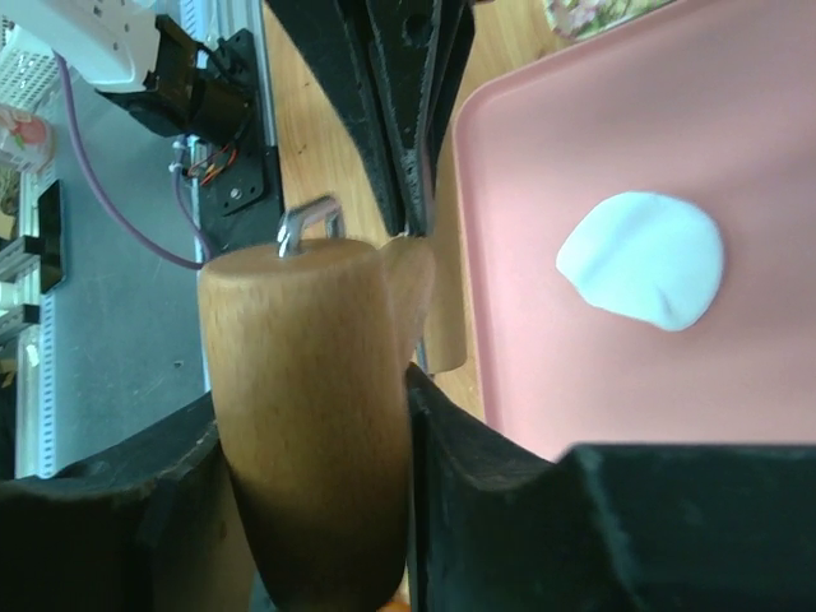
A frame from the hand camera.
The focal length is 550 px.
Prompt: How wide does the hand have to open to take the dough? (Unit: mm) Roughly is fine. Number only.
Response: 86

